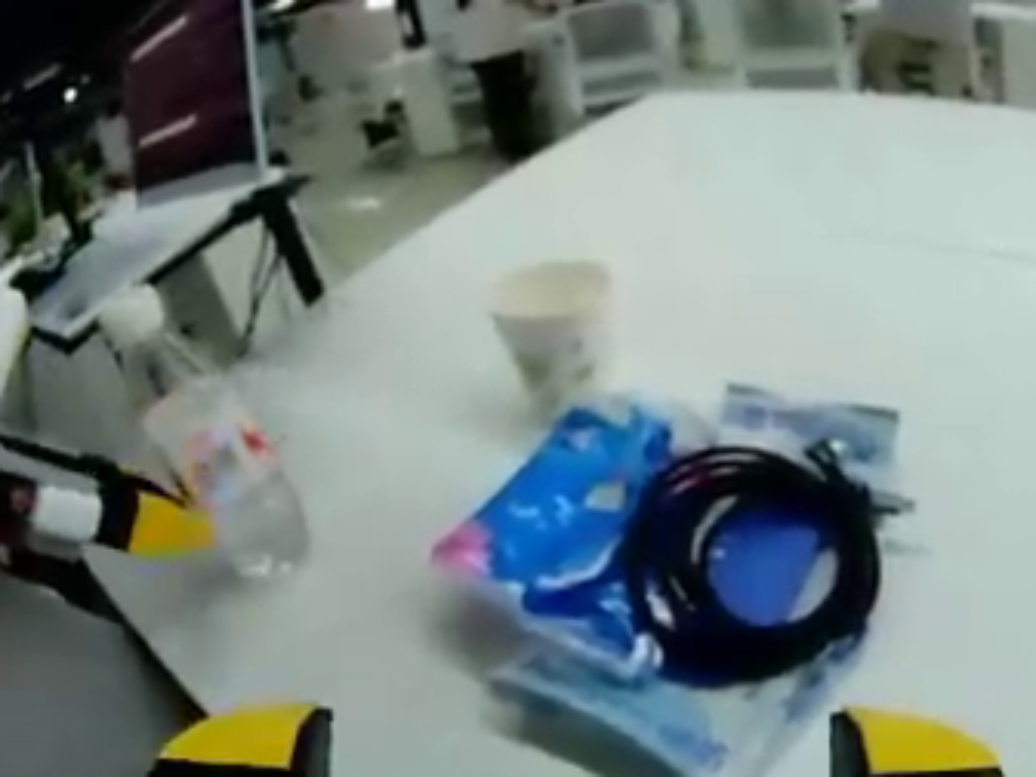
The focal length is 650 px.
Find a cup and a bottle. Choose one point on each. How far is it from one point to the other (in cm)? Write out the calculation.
Cup: at (565, 343), depth ≈ 35.7 cm
Bottle: at (186, 405), depth ≈ 28.8 cm
Gap across the image ≈ 19.4 cm
Depth gap = 35.7 - 28.8 = 6.9 cm
Straight-line distance = √(gap across the image² + depth gap²) = √(19.4² + 6.9²) = 20.6 cm
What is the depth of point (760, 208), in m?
0.61
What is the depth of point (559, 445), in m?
0.34
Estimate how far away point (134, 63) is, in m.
0.59
